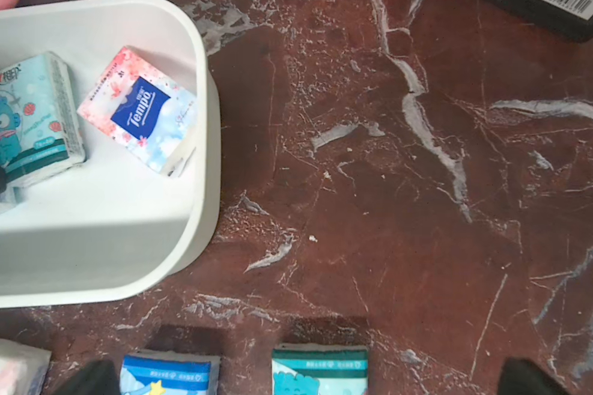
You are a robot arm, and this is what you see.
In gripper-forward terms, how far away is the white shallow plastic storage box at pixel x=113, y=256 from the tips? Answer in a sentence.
The remaining forward travel before the fingers are even with the white shallow plastic storage box at pixel x=113, y=256 is 142 mm.
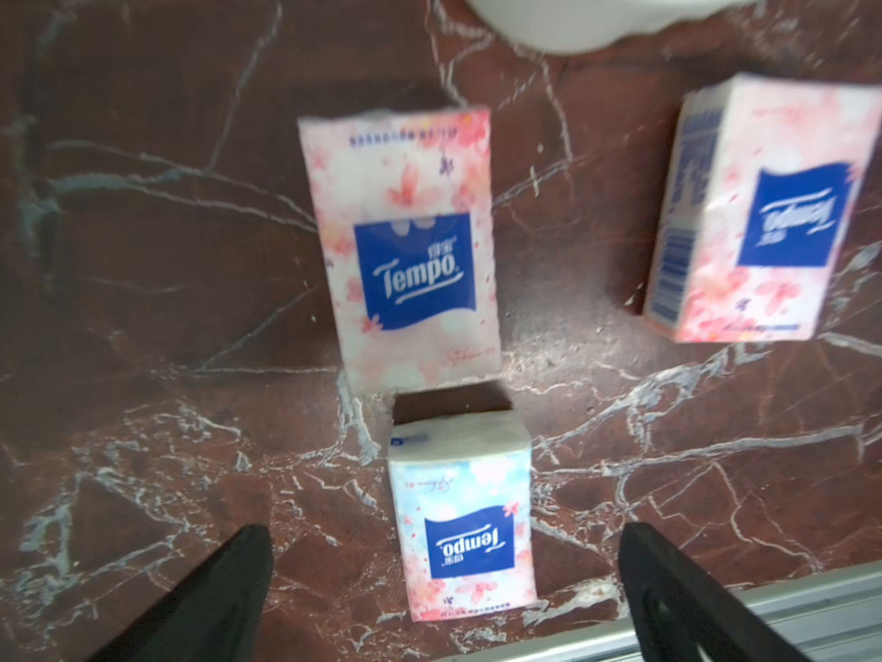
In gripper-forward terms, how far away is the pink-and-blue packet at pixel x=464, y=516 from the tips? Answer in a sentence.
The remaining forward travel before the fingers are even with the pink-and-blue packet at pixel x=464, y=516 is 29 mm.
